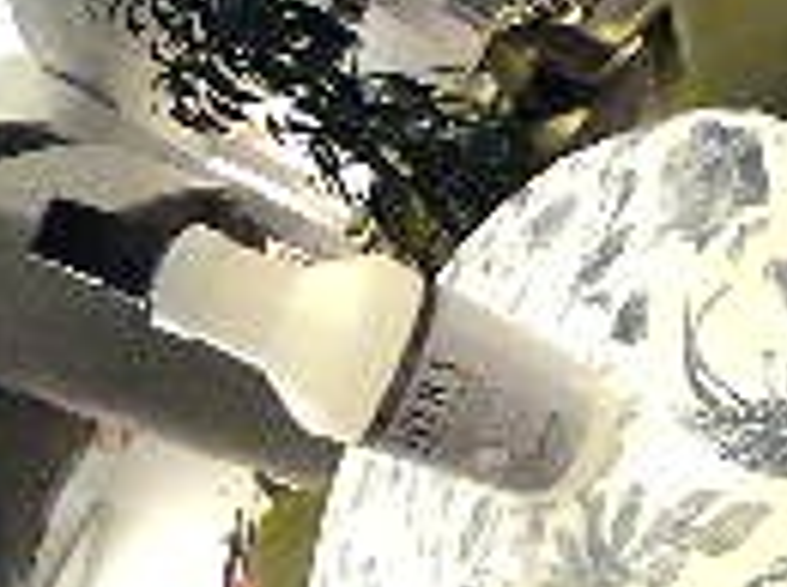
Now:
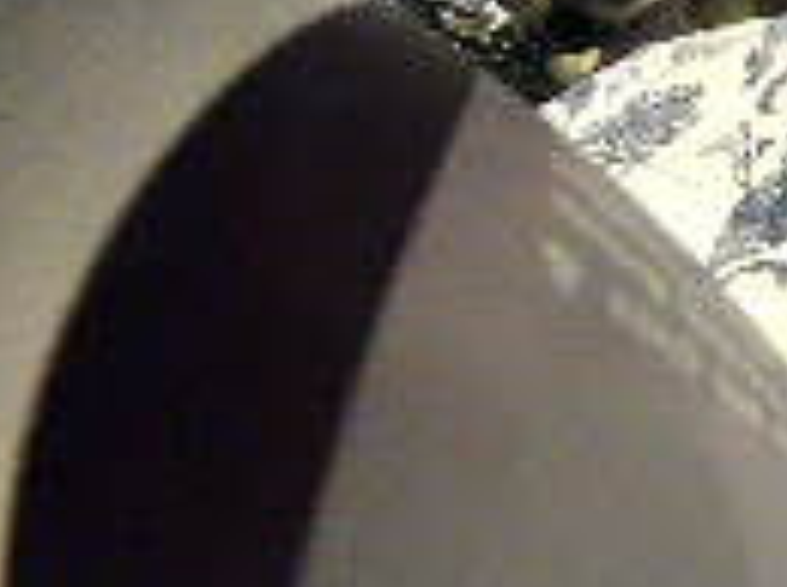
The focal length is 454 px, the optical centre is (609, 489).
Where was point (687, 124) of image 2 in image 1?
[567, 221]
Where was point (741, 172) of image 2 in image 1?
[584, 250]
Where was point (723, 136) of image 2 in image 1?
[581, 228]
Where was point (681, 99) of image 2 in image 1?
[568, 204]
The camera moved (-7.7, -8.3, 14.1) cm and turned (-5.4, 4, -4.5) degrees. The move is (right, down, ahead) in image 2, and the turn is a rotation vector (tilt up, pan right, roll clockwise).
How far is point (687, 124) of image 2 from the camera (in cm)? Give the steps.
Match in image 1: (567, 221)
Lens distortion: too large to triangulate
Estimated depth ≈ 18.1 cm
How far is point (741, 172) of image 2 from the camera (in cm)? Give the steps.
Match in image 1: (584, 250)
Lens distortion: too large to triangulate
Estimated depth ≈ 15.3 cm
